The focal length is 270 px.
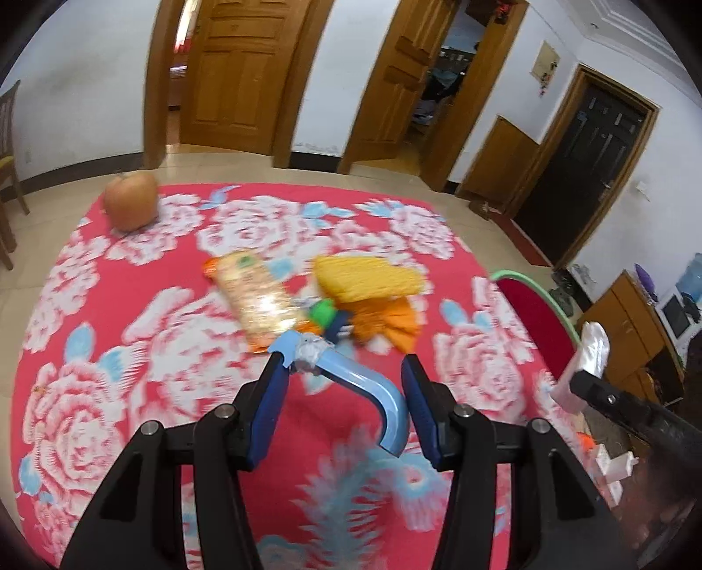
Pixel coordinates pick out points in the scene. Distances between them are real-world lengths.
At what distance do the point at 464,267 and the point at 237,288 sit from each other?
0.29 m

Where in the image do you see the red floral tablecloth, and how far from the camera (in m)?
[145, 350], 0.151 m

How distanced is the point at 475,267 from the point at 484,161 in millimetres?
2215

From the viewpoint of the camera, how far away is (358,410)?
0.17 metres

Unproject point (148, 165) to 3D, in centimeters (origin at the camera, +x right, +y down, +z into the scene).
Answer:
(-126.5, -79.2, 122.2)

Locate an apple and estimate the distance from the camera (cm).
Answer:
[131, 205], 19.4 cm

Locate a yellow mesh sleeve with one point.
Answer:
(368, 280)

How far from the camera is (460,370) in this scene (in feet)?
0.73

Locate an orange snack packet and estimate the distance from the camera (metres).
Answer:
(254, 298), 0.189 metres

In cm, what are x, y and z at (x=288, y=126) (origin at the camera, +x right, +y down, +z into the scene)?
(-37.2, -101.6, 142.5)

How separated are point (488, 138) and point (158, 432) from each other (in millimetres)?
2510

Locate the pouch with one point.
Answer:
(594,346)

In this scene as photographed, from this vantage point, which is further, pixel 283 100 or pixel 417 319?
pixel 283 100

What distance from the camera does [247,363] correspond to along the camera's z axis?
17.5 cm

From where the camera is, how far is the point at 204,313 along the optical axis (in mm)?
190

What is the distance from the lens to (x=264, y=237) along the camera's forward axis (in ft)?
0.89

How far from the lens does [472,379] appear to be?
0.22 meters

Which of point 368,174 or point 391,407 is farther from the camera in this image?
point 368,174

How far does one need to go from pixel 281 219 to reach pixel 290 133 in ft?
4.91

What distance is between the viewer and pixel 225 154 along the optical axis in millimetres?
1571

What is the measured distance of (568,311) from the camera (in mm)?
1489

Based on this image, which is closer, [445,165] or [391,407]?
[391,407]
